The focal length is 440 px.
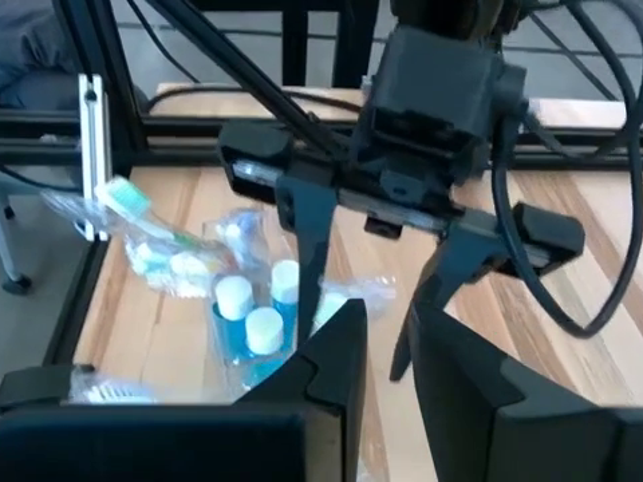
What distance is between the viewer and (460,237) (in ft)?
0.65

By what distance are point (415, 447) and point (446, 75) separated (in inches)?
10.37

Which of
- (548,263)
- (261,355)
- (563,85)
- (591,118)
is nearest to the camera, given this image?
(548,263)

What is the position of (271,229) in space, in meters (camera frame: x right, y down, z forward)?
(-0.051, -0.012, 0.450)

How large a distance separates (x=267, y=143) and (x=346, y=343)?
14.8cm

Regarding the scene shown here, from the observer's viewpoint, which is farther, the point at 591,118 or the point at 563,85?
the point at 563,85

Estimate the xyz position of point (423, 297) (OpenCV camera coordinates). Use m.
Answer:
(0.049, 0.027, 0.204)

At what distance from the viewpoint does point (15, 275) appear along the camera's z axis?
4.349ft

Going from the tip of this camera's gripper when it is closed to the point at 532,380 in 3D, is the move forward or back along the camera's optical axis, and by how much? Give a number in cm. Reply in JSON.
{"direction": "back", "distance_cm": 4.6}

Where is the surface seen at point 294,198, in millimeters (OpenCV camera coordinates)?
(-13, -20, 207)

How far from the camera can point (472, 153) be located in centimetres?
18.4

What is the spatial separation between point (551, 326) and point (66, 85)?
1.04m

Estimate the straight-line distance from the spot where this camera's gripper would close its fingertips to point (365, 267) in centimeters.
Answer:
31.7

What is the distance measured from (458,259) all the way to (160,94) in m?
0.51

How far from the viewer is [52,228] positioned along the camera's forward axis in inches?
58.79

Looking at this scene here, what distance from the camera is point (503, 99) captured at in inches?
6.49

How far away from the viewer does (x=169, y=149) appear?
0.50 metres

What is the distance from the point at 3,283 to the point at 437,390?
1.60m

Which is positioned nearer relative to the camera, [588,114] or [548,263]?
[548,263]

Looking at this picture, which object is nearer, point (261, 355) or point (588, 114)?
point (261, 355)

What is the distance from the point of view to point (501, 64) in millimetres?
164

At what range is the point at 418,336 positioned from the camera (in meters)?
0.09

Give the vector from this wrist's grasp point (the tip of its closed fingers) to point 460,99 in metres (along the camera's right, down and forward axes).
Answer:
(0.036, -0.073, 0.055)

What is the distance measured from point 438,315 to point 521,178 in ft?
1.66

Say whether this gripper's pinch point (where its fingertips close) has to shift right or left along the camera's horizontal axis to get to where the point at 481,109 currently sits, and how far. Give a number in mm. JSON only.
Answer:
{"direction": "right", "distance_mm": 44}

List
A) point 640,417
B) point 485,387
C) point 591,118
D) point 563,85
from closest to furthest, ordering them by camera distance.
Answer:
point 640,417 < point 485,387 < point 591,118 < point 563,85

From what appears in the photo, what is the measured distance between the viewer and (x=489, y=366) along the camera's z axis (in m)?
0.07
